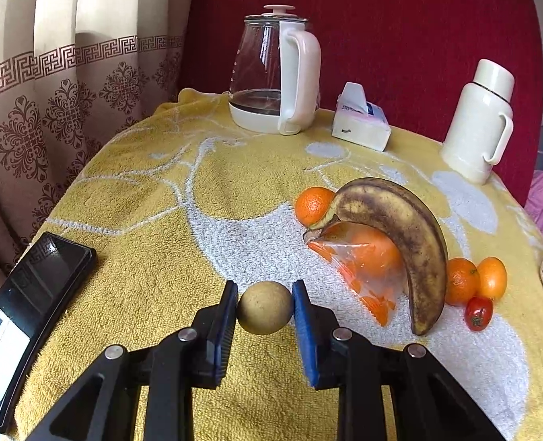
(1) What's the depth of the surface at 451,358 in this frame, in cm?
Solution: ~12 cm.
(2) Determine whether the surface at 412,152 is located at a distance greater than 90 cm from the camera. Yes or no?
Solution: No.
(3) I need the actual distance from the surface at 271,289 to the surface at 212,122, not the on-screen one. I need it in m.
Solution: ~0.34 m.
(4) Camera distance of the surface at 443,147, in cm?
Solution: ~41 cm.
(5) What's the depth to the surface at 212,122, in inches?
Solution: ~15 in.
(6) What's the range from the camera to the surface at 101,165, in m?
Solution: ~0.23 m.
